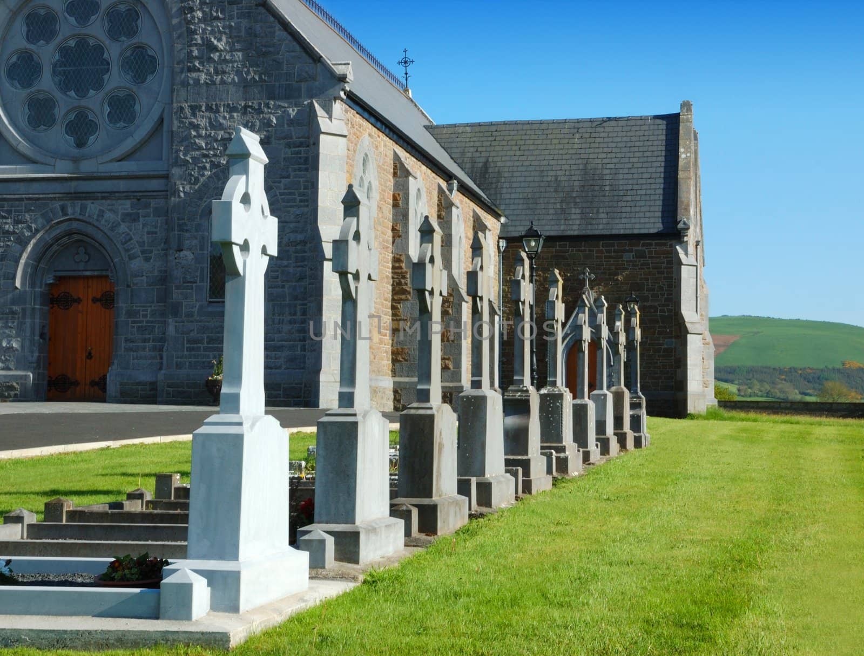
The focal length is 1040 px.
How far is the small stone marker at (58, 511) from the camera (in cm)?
801.6
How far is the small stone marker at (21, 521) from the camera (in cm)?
748.4
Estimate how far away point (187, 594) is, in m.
5.125
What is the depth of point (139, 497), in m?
8.867
